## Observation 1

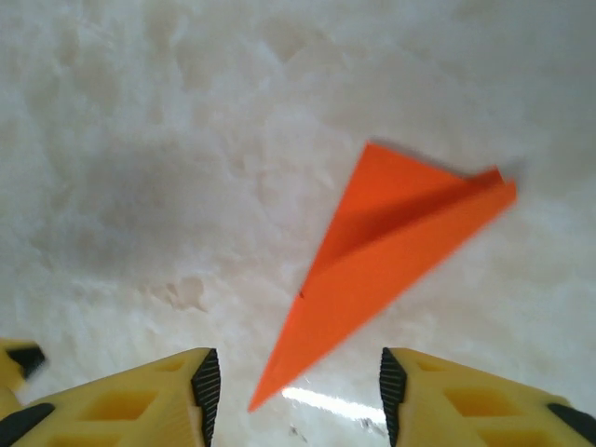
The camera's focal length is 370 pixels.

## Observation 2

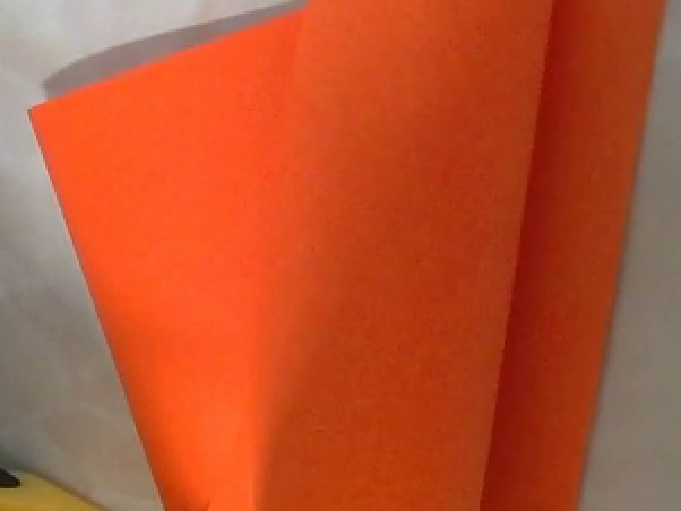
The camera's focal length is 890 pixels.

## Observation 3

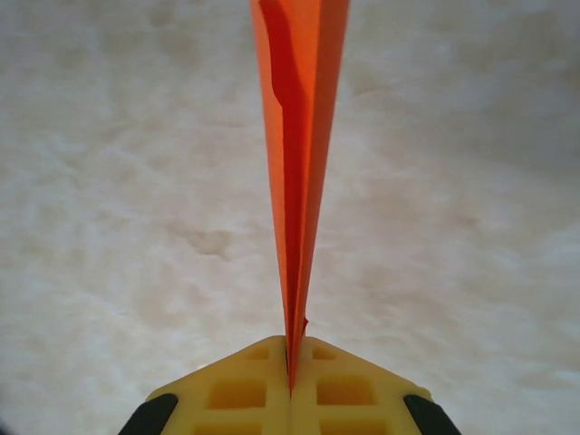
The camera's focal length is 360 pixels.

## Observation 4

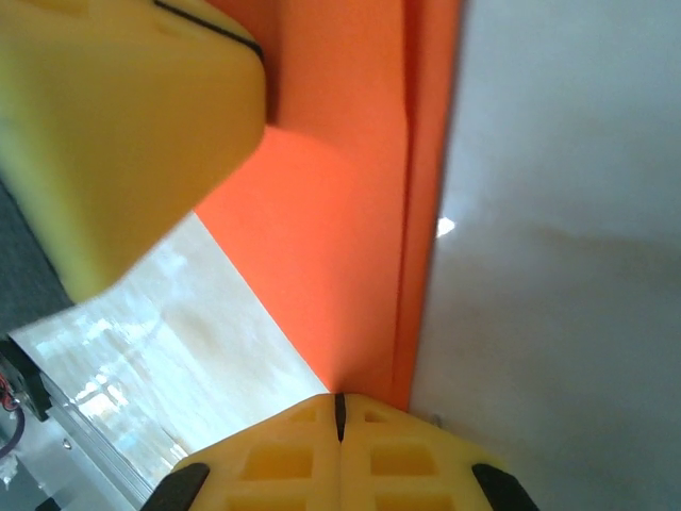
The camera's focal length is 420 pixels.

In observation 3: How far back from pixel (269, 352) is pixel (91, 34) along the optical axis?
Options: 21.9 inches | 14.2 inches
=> 14.2 inches
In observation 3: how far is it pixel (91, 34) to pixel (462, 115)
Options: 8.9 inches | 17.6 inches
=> 17.6 inches
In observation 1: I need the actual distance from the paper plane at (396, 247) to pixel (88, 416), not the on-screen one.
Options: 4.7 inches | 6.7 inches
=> 6.7 inches
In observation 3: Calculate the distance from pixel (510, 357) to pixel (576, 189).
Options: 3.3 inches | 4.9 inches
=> 4.9 inches
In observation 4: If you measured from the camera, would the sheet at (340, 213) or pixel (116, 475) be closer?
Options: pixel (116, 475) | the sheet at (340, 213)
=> the sheet at (340, 213)
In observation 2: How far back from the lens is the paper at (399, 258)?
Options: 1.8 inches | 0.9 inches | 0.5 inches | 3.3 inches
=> 3.3 inches
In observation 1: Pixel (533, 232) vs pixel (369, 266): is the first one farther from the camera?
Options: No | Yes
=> No
